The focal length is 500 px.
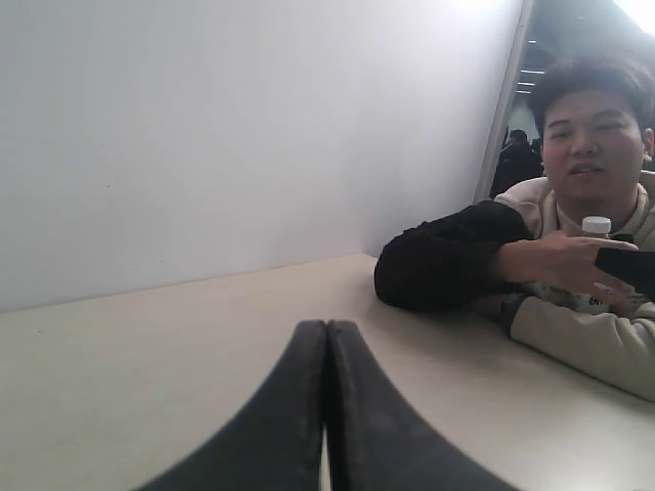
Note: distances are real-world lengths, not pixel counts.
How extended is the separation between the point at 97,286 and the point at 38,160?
208mm

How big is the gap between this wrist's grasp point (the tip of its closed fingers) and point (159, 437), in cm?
42.6

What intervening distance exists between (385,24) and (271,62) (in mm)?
273

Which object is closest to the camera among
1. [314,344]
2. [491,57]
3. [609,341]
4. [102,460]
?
[314,344]

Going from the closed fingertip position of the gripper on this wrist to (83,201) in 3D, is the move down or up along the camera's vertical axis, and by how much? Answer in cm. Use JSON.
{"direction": "up", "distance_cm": 6.2}

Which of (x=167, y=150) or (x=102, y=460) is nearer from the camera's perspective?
(x=102, y=460)

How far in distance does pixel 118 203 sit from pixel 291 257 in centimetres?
38.5

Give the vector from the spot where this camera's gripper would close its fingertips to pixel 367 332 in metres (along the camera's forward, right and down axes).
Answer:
(0.654, 0.063, 0.137)

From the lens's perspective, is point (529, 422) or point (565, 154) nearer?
point (529, 422)

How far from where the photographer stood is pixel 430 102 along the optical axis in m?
1.155

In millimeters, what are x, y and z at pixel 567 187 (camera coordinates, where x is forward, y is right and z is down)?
(761, 362, -53)

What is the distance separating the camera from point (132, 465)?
436mm

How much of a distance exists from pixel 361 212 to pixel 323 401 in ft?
3.433

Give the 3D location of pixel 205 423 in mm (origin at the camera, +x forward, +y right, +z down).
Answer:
(506, -120, 201)

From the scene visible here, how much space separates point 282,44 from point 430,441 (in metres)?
0.839

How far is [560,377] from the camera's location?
2.374 feet

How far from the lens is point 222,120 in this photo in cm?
81.1

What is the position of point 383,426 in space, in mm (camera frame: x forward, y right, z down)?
(74, 8, 30)

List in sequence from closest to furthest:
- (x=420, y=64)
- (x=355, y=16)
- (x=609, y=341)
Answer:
(x=609, y=341) → (x=355, y=16) → (x=420, y=64)

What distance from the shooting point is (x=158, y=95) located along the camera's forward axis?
726 mm

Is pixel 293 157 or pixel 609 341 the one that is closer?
pixel 609 341

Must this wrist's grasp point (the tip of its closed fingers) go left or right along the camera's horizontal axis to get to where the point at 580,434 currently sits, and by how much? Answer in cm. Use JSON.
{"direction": "right", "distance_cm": 29.3}

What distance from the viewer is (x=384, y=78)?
1028 mm

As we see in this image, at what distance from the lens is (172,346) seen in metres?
0.646

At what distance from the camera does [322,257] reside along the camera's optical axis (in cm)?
110.1

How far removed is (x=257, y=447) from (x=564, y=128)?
78.5cm

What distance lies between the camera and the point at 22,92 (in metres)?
0.609
